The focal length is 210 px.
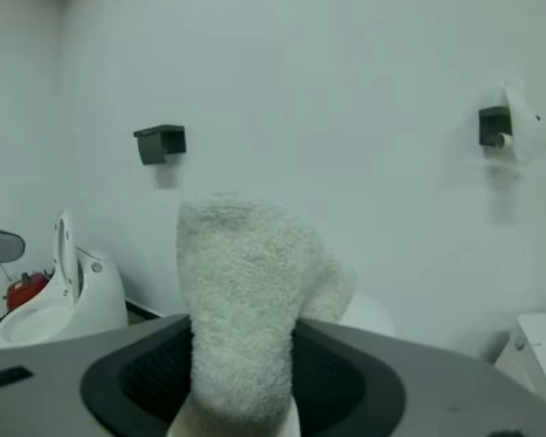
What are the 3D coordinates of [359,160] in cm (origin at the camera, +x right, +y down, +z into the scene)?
(26.1, -16.9, 59.4)

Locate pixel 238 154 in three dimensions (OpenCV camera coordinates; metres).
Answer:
(-0.116, -0.224, 0.687)

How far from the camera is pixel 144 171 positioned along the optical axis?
2.705ft

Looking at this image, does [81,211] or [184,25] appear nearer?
[184,25]

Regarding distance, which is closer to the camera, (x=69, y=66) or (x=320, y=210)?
(x=320, y=210)

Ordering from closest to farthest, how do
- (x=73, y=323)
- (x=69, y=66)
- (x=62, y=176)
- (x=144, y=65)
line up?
(x=73, y=323) < (x=144, y=65) < (x=69, y=66) < (x=62, y=176)

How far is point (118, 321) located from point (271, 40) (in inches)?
52.59

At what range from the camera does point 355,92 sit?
53.8 cm

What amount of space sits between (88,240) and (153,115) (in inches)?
44.52

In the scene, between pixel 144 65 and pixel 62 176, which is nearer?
pixel 144 65

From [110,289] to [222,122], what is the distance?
88.0 cm

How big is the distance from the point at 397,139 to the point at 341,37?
0.346 metres

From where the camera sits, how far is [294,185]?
0.667 m

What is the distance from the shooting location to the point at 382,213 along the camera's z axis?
0.615 meters

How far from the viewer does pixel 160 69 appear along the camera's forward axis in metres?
0.658

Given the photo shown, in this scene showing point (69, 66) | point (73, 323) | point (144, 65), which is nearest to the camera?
point (73, 323)

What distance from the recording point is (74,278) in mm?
584

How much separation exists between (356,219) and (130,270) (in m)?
1.245

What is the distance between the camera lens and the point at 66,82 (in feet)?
2.714

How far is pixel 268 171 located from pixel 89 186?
117.9 cm

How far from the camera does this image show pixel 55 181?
100.2cm

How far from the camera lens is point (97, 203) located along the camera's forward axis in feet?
3.262

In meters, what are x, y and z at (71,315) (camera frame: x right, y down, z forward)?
(-0.778, 0.405, 0.543)
